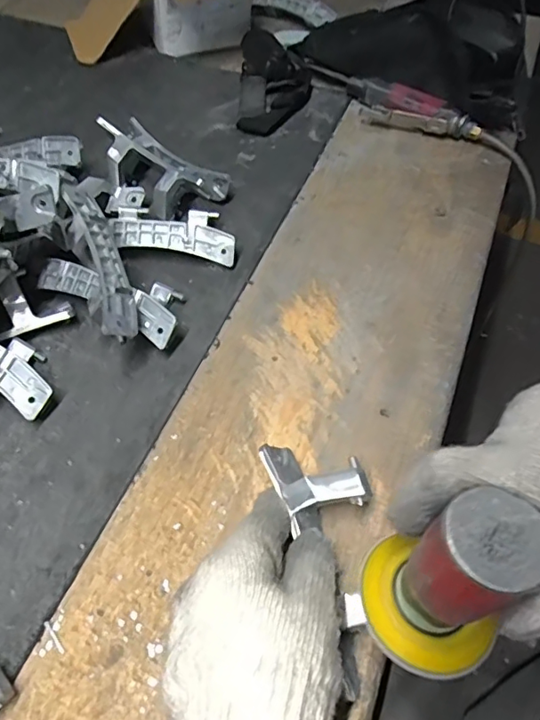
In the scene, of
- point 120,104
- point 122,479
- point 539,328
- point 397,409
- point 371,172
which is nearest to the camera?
point 122,479

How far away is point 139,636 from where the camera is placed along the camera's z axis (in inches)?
12.66

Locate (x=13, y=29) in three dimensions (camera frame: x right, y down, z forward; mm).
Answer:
(-380, -490, 746)

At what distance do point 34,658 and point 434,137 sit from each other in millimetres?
626

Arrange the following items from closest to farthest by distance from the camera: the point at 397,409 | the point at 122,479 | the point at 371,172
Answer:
the point at 122,479, the point at 397,409, the point at 371,172

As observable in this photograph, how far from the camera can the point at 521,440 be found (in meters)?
0.232

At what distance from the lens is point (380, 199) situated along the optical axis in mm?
570

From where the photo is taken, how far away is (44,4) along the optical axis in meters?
0.817

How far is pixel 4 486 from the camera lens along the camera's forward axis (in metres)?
0.374

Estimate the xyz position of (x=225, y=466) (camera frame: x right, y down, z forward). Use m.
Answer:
(-0.033, 0.078, 0.388)

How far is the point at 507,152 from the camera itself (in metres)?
0.593

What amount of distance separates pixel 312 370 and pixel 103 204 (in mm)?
279

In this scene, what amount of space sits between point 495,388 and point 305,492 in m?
1.195

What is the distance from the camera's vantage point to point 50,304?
46.3cm

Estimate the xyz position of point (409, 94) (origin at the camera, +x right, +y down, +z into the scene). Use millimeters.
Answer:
(162, -311, 620)

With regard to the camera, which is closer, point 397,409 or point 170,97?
point 397,409

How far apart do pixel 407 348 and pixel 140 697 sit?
0.314 meters

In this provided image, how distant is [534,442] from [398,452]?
0.170 meters

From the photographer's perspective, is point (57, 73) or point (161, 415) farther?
point (57, 73)

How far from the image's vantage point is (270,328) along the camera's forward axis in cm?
46.2

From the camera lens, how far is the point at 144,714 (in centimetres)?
30.0

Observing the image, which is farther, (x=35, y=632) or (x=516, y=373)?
(x=516, y=373)

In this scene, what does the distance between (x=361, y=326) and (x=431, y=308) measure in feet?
0.221
